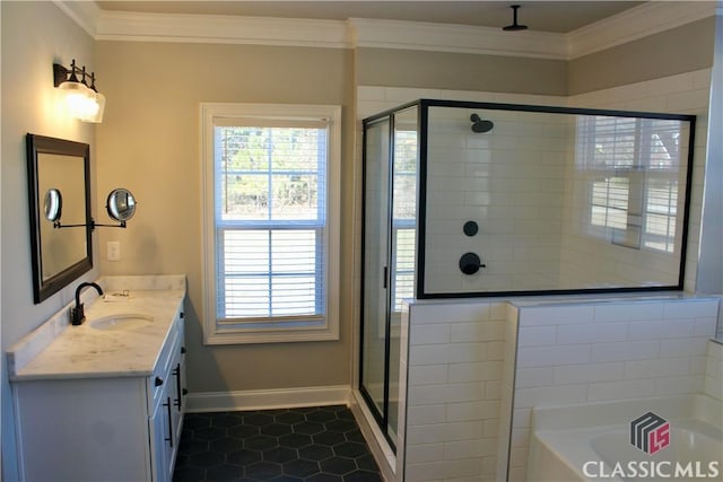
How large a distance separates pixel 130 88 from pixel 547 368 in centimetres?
283

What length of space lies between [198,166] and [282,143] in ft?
1.79

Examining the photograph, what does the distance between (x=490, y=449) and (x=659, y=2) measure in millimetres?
2464

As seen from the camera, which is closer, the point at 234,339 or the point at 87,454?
the point at 87,454

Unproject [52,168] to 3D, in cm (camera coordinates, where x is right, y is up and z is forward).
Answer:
(-140, 33, 252)

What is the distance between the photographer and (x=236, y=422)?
11.5 feet

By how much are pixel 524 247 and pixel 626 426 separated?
1.28 meters

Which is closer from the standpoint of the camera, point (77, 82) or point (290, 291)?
point (77, 82)

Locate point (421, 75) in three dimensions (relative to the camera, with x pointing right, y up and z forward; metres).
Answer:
(0.39, 1.07, 3.57)

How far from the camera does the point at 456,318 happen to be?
99.9 inches

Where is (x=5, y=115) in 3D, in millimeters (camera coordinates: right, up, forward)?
(-1323, 465, 2064)

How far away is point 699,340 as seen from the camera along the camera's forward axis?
2738 millimetres

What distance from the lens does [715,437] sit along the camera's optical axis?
2.56m

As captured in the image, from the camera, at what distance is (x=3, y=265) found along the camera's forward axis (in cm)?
206

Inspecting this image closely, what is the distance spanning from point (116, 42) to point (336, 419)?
106 inches

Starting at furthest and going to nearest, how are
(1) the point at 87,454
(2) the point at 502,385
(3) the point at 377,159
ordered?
(3) the point at 377,159, (2) the point at 502,385, (1) the point at 87,454

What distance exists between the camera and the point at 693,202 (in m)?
2.81

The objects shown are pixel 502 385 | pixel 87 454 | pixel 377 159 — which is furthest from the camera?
pixel 377 159

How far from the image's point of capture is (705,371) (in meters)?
2.75

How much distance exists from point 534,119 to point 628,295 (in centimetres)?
119

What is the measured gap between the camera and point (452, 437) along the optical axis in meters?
2.61

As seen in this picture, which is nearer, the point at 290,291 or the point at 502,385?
the point at 502,385

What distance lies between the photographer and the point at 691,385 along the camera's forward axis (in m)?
2.75
